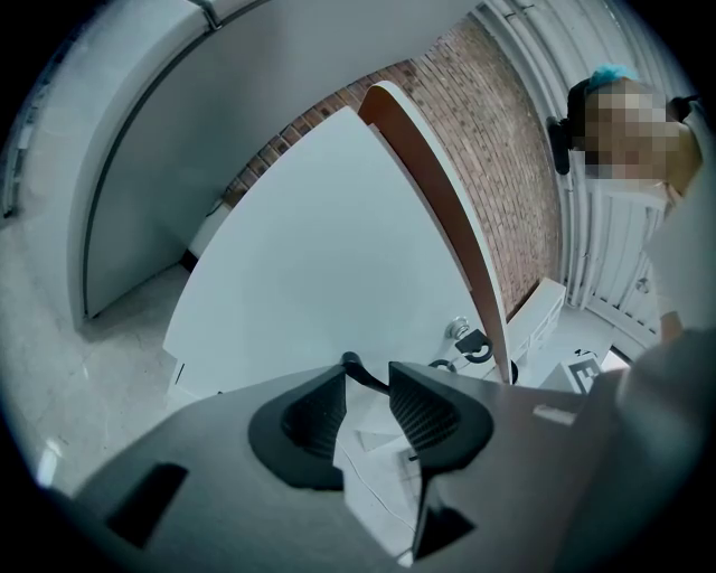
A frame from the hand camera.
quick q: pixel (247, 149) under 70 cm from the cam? Yes.
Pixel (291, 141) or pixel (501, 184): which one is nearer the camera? pixel (291, 141)
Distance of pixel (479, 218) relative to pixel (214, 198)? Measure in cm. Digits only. 130.0
